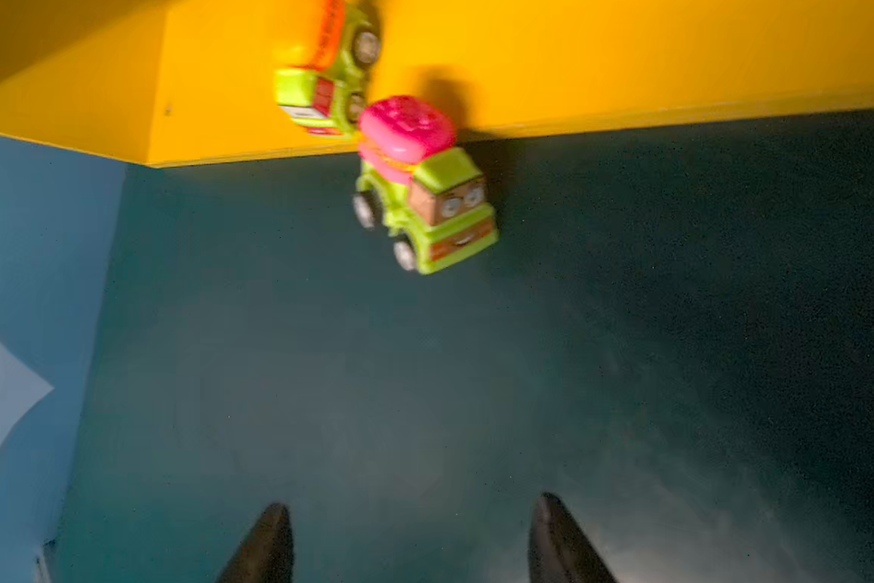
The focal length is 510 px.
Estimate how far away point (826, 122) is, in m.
0.107
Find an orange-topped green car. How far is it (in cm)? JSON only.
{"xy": [325, 36], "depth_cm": 18.3}
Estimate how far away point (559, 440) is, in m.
0.141
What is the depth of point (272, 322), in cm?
25.3
